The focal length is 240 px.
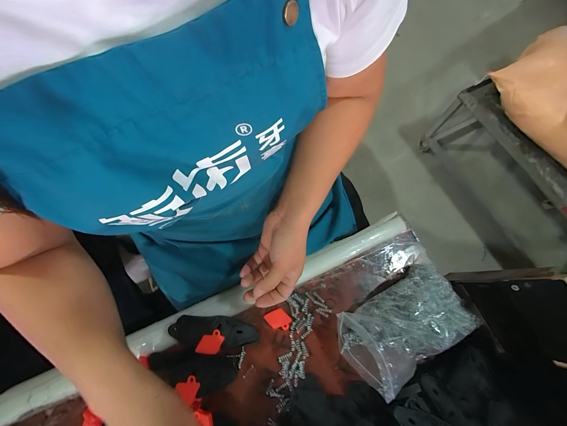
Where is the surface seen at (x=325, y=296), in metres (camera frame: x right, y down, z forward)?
(0.071, 0.141, 0.413)

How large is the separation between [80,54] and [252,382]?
1.408 ft

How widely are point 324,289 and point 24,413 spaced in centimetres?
48.0

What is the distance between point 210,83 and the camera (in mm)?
155

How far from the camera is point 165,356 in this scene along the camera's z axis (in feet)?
1.25

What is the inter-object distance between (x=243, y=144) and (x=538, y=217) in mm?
1694

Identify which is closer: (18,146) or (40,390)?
(18,146)

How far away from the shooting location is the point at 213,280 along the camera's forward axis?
401 mm

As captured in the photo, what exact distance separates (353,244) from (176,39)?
380 millimetres

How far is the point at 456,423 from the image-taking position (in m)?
0.33

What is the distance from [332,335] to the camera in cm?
39.9

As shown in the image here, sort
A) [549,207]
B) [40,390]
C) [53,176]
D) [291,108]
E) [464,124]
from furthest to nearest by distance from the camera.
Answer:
1. [464,124]
2. [549,207]
3. [40,390]
4. [291,108]
5. [53,176]

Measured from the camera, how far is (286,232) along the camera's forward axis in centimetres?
30.2

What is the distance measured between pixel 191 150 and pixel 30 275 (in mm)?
230

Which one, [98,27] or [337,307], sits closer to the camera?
[98,27]

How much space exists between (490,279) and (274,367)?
0.36m

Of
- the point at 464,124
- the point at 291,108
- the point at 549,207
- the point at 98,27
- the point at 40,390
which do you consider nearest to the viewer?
the point at 98,27

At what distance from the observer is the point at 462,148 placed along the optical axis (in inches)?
54.03

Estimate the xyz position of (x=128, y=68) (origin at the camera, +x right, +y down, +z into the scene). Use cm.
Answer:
(-8.7, -8.0, 13.6)

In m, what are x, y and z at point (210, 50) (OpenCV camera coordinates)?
(-0.042, -0.093, 0.139)

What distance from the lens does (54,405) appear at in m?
0.37

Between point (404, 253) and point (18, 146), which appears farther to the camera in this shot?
point (404, 253)

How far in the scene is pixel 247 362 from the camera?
0.38 metres
